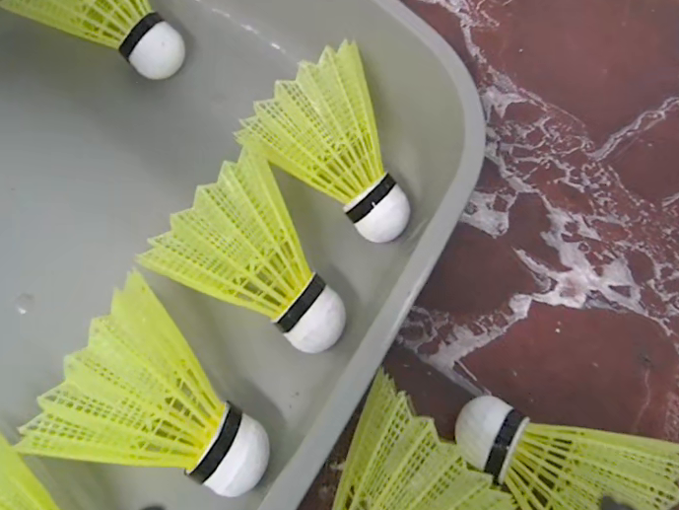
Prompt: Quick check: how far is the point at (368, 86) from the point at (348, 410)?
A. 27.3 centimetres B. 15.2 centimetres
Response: B. 15.2 centimetres

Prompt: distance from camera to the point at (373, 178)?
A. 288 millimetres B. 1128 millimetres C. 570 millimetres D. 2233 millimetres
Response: A. 288 millimetres

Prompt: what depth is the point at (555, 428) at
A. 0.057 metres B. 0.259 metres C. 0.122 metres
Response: B. 0.259 metres

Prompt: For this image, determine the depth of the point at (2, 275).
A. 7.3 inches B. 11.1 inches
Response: B. 11.1 inches

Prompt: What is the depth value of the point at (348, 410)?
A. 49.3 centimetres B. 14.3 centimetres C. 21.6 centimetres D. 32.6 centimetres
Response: C. 21.6 centimetres

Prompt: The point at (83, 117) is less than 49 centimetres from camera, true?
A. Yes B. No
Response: A. Yes

